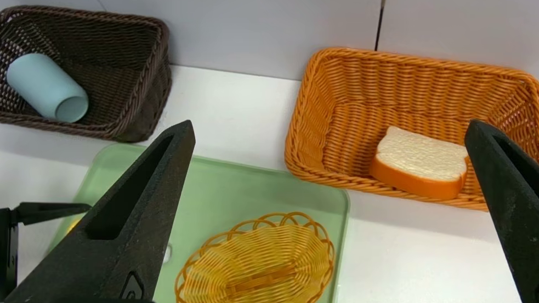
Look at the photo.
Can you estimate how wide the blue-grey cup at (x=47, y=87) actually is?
6.9 centimeters.

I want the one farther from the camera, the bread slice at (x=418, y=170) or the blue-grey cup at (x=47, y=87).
The blue-grey cup.

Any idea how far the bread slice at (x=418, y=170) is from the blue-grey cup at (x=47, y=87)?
52.0 centimeters.

